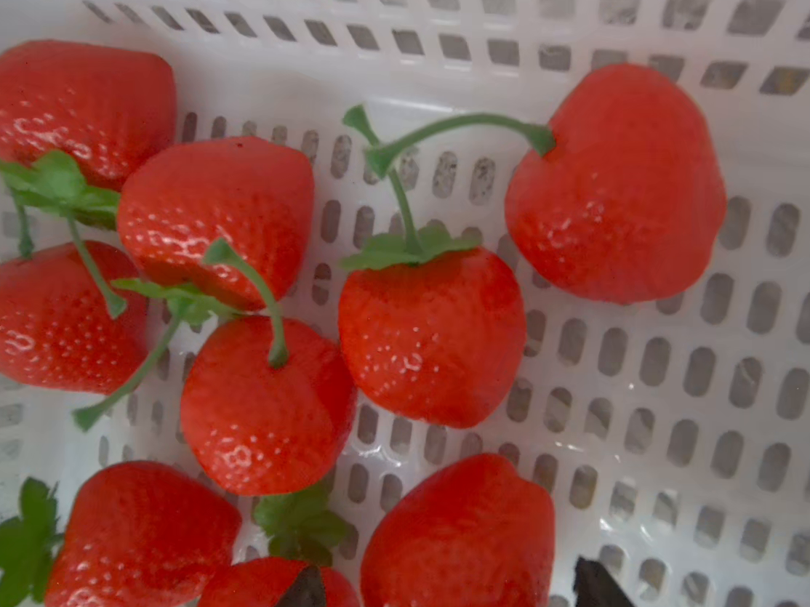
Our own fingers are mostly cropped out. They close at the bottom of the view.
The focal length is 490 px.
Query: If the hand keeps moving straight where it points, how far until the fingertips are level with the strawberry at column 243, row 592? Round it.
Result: 1 cm
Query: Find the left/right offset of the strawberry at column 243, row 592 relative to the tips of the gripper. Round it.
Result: 5 cm to the left
